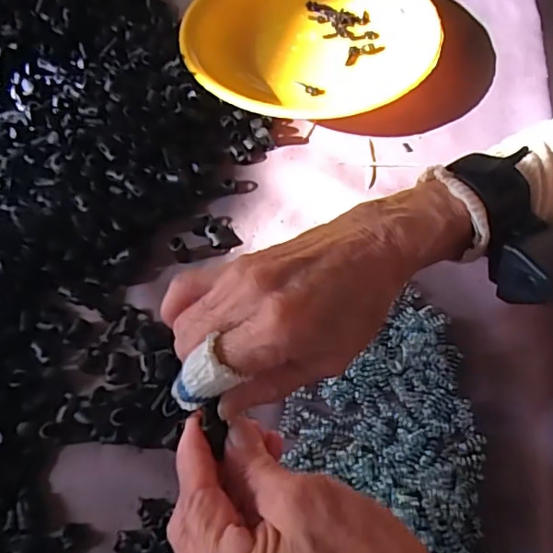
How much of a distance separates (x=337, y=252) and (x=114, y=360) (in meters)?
0.209

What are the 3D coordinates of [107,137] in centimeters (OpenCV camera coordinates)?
(-13.9, -11.8, 47.3)

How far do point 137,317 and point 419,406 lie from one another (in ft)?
0.681

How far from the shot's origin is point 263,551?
222 mm

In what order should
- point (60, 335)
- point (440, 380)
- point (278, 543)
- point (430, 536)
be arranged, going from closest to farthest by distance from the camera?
point (278, 543) < point (430, 536) < point (440, 380) < point (60, 335)

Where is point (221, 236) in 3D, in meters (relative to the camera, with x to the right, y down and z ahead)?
(-0.042, -0.033, 0.446)

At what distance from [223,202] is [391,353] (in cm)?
18.9

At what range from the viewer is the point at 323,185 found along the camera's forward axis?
1.504ft

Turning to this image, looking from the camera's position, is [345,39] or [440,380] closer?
[440,380]

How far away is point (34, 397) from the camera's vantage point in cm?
40.0

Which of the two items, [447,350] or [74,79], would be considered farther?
[74,79]

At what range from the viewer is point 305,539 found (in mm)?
222

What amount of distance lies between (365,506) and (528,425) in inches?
6.52

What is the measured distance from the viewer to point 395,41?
20.81 inches

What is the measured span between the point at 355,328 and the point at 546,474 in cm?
16.7

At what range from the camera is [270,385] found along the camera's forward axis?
0.847ft

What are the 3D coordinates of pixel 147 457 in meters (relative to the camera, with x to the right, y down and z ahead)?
(-0.077, 0.111, 0.380)

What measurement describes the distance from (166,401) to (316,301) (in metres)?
0.170

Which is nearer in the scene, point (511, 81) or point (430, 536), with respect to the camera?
point (430, 536)

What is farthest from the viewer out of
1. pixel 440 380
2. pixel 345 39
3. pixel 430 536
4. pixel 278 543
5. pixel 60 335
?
pixel 345 39

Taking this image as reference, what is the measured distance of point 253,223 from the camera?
45.1 centimetres

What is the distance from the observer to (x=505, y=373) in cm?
36.6

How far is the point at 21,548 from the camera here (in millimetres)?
353
